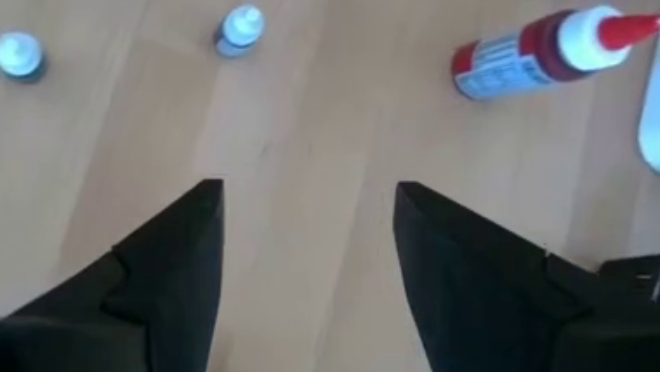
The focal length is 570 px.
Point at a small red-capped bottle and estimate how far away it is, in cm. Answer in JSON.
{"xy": [572, 44], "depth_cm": 25.4}
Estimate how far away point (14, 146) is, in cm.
26.8
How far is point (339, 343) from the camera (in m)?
0.300
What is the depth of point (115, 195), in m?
0.278
